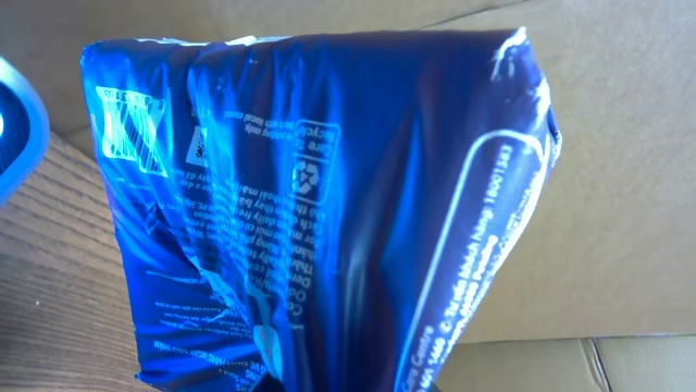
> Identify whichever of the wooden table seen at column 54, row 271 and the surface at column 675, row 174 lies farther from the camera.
The surface at column 675, row 174
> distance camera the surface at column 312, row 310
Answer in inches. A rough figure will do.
About 3 in
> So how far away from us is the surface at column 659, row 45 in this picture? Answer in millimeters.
About 180 mm
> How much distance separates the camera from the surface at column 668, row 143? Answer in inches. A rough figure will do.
About 9 in
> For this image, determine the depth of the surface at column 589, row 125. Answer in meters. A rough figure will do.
About 0.23 m
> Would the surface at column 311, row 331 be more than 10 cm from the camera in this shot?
Nope
